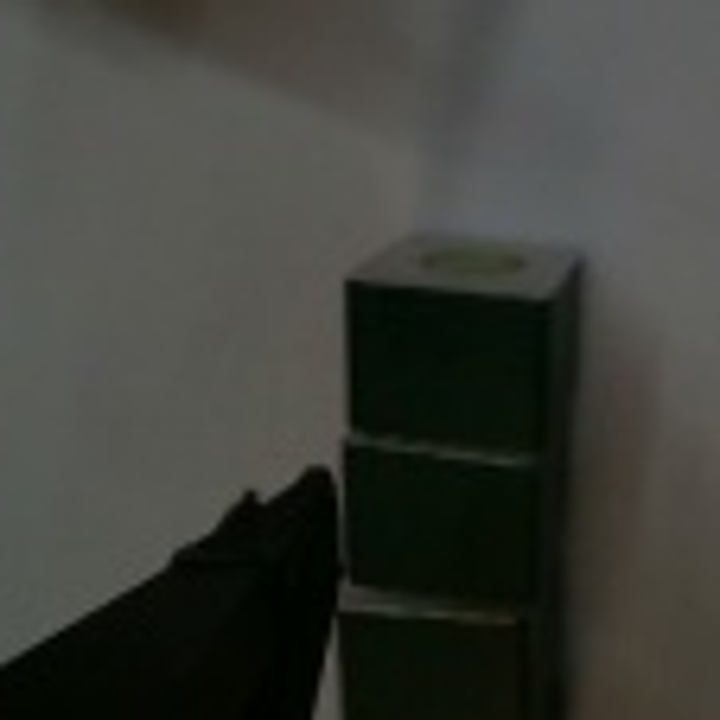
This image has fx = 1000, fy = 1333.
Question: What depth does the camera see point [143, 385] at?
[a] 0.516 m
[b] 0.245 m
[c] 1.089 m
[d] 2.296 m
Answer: [b]

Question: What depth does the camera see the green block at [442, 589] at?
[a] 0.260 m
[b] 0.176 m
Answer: [b]

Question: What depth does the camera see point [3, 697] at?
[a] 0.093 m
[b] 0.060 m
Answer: [a]

